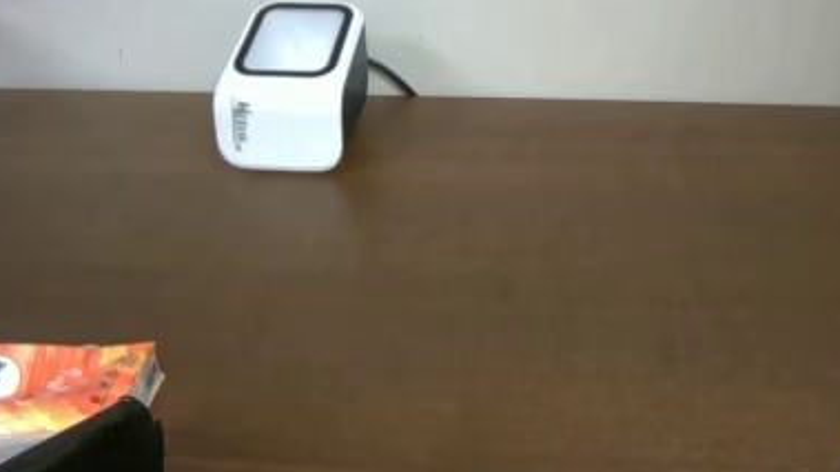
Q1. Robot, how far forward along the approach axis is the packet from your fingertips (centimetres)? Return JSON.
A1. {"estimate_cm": 15.5}

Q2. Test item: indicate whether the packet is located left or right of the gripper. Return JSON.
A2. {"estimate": "left"}

